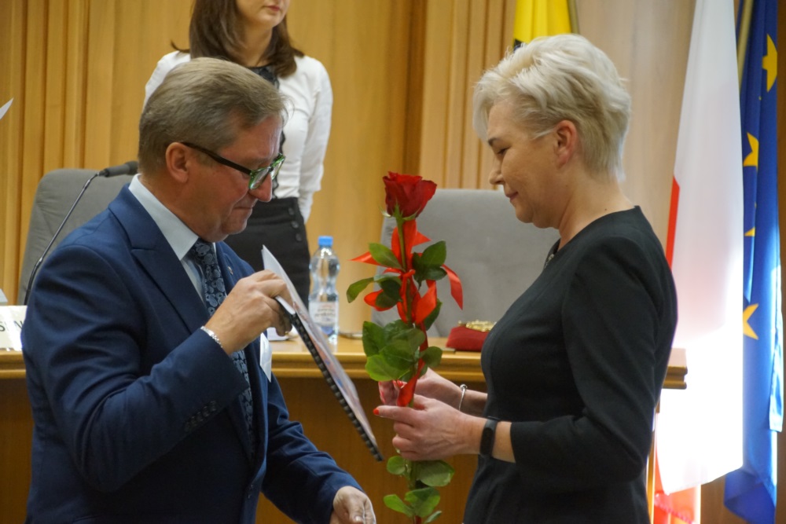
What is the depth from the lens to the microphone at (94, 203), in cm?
712.0
